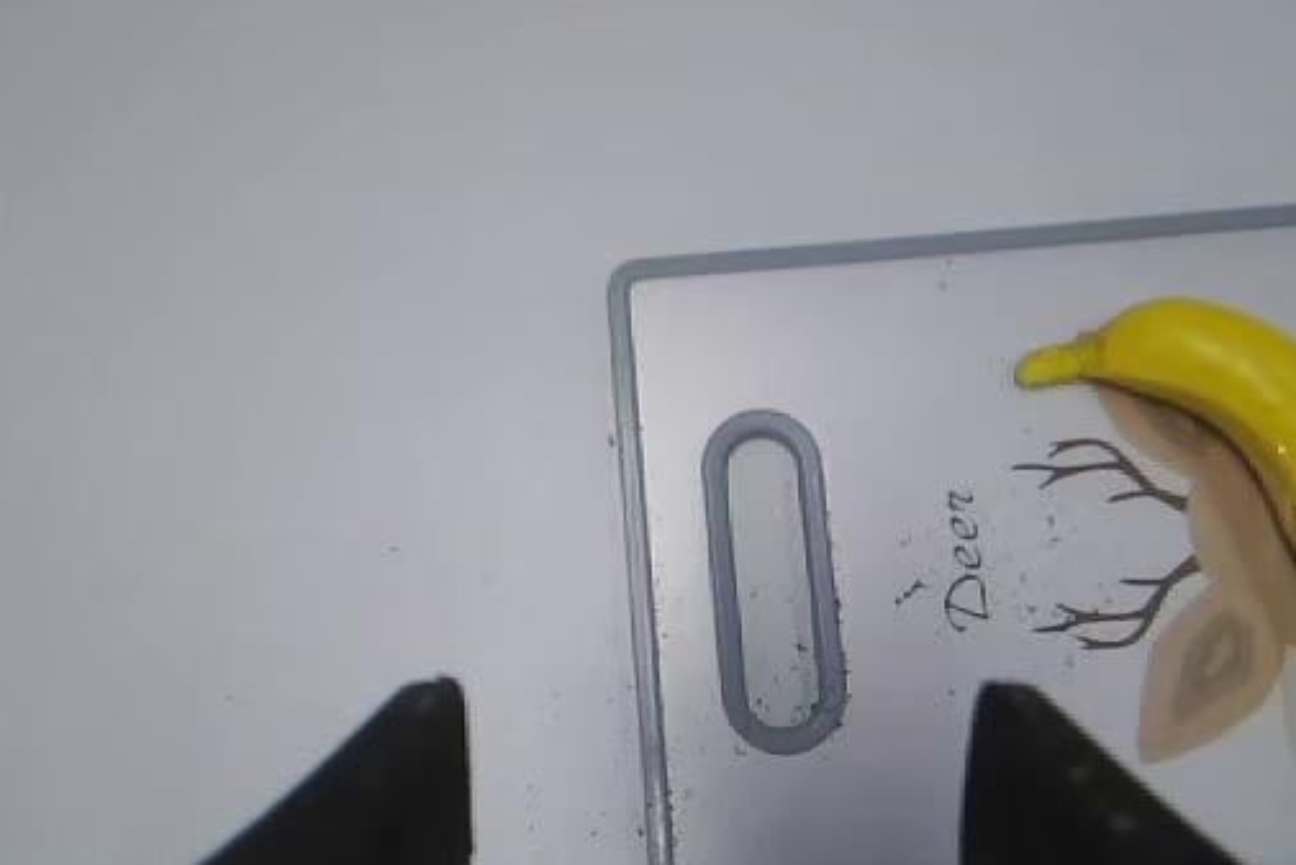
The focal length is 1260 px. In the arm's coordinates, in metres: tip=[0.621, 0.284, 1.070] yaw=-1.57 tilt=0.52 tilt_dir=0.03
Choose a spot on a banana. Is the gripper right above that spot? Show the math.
Banana: at (1215, 363)
Going straight down, the gripper lands at: (713, 692)
Error right in the picture: about 0.150 m
Error up in the picture: about 0.102 m
Picture right, in the arm's axes = (cos(yaw), sin(yaw)) = (cos(-1.57), sin(-1.57)) = (0.001, -1.000)
Picture up, in the arm's axes = (-sin(yaw), cos(yaw)) = (1.000, 0.001)
Move = error right * picture right + error up * picture up = 0.150 * (0.001, -1.000) + 0.102 * (1.000, 0.001) = (0.102, -0.150) m
New position = tip + move = (0.621, 0.284) + (0.102, -0.150) = (0.723, 0.134) m
Distance to move = sqrt(0.102^2 + (-0.150)^2) = 0.181 m
Lined up (within 0.02 m)? 0.181 >= 0.02, so no
